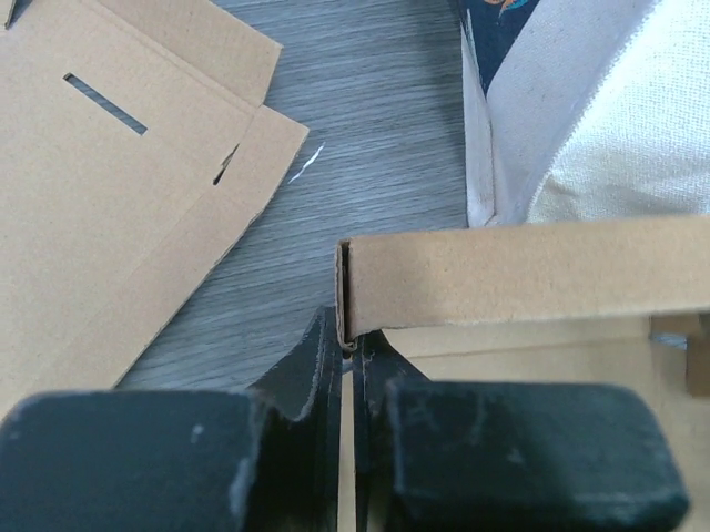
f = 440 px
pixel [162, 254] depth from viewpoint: 174 mm
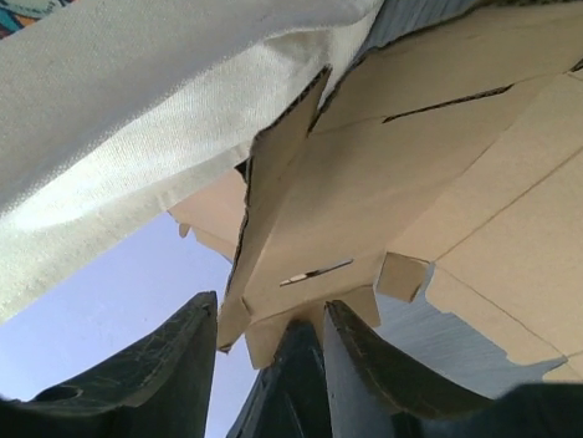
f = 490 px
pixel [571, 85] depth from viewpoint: 159 mm
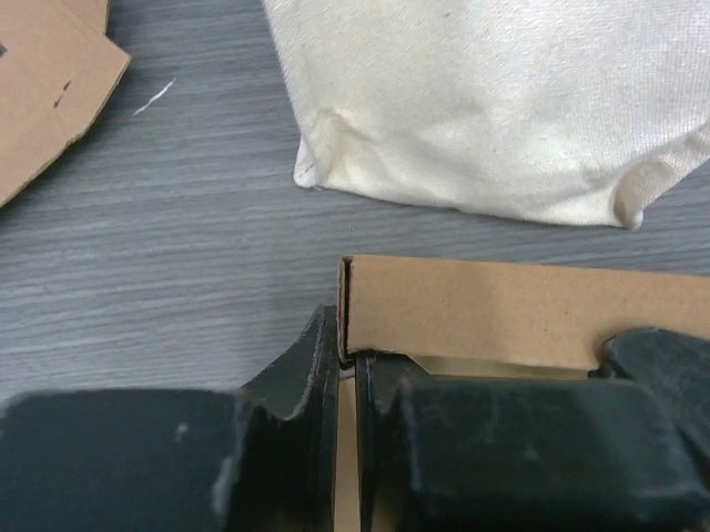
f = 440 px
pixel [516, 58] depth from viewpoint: 114 mm
